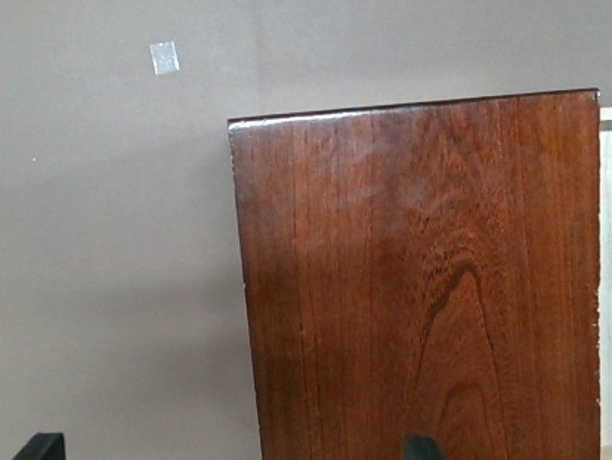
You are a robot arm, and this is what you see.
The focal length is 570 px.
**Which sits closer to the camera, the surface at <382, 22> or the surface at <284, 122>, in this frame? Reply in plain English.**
The surface at <284, 122> is in front.

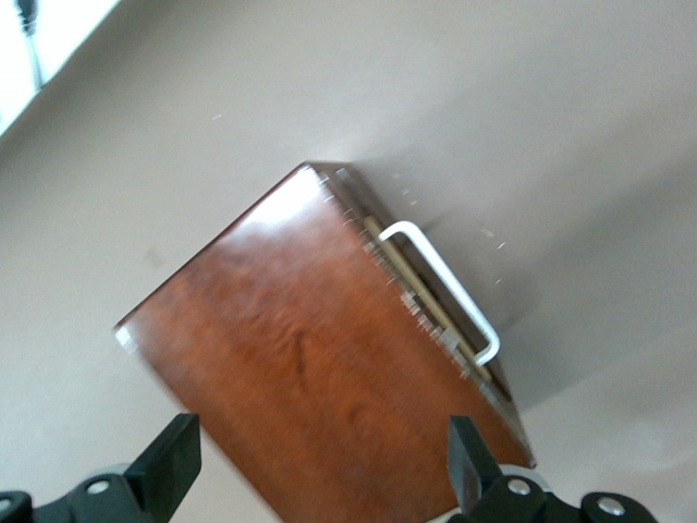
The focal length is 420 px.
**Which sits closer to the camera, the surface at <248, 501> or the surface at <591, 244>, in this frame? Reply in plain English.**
The surface at <591, 244> is in front.

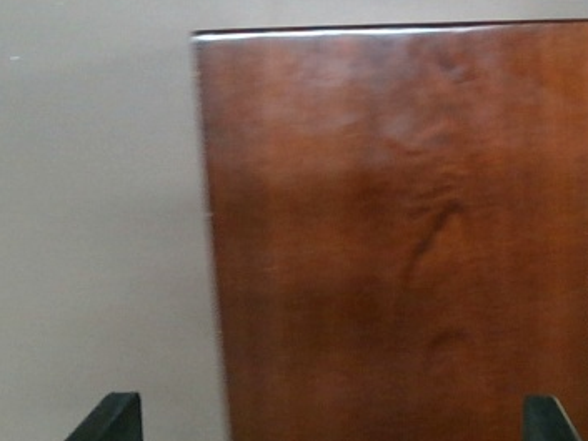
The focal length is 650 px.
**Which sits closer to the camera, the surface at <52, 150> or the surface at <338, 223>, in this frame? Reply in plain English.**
The surface at <338, 223> is in front.

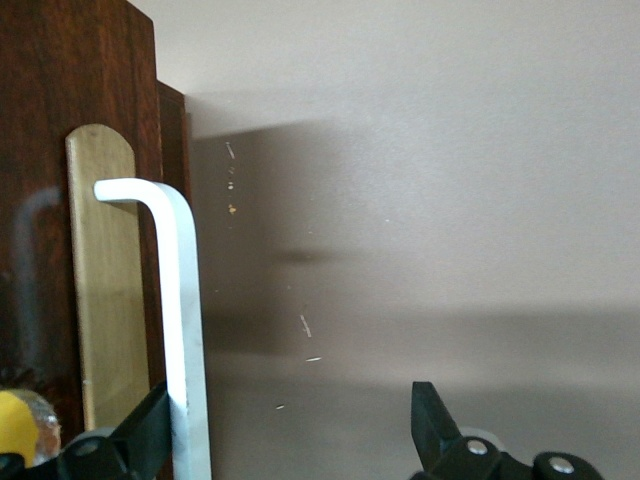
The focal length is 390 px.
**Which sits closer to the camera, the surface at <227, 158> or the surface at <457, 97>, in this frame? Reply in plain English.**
The surface at <457, 97> is in front.

